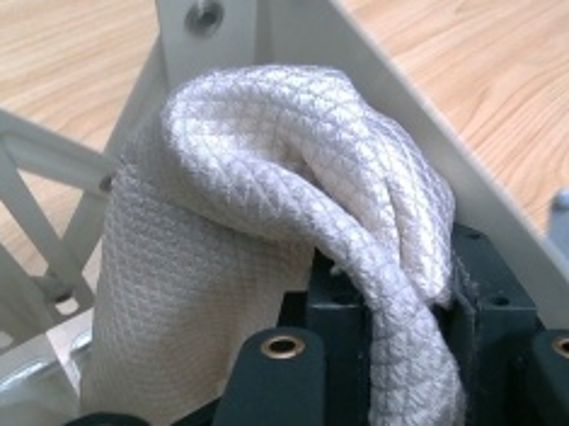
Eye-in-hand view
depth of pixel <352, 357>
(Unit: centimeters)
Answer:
7.5 cm
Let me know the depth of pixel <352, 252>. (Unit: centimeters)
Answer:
8.0 cm
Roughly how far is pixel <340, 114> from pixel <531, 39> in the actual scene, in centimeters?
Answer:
35.1 cm
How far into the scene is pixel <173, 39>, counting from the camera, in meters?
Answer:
0.140 m
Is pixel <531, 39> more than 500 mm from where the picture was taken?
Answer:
no
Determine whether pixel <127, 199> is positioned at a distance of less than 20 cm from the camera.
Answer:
yes
